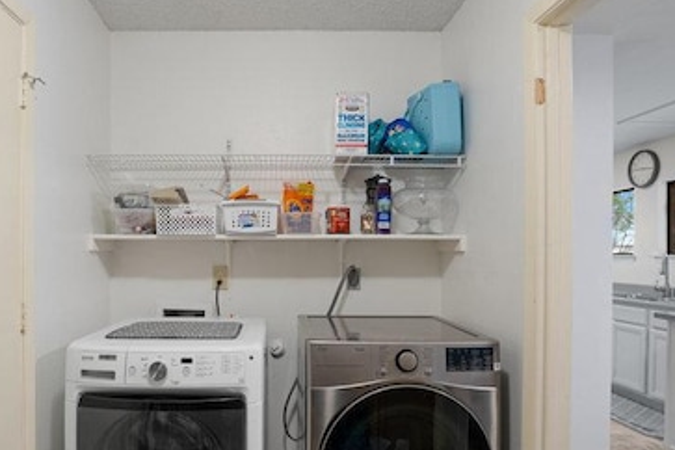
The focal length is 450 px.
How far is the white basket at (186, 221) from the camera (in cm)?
198.2
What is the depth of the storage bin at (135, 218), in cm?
206.6
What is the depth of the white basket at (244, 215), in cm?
193.6
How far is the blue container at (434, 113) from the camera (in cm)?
196.7
